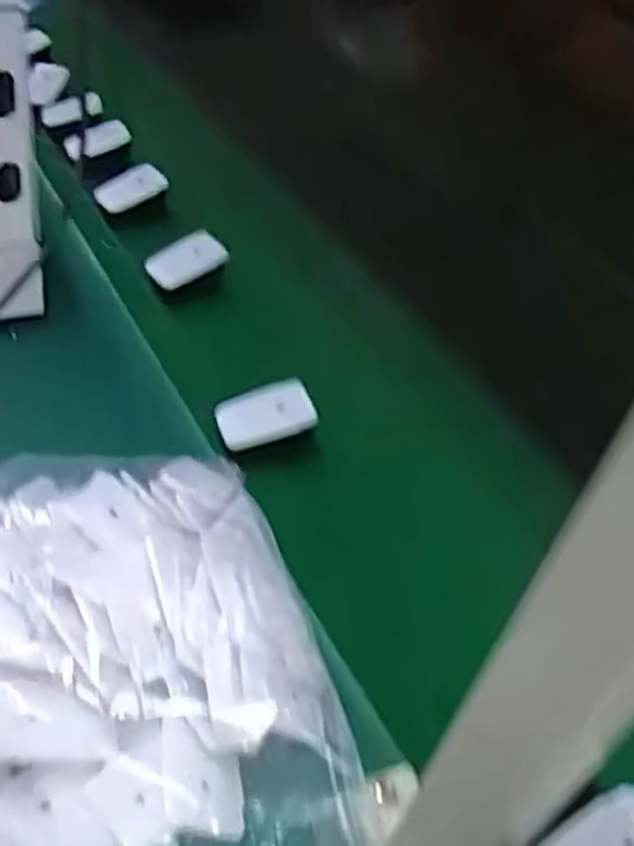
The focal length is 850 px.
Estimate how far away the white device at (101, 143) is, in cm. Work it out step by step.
Edge pixels: (66, 153), (128, 128)
Real size: about 7.6 cm
Size in pixels = sqrt((128 - 66)^2 + (153 - 128)^2) = 67 px
Depth = focal length * real size / size in pixels = 850 * 7.6 / 67 = 96.4 cm
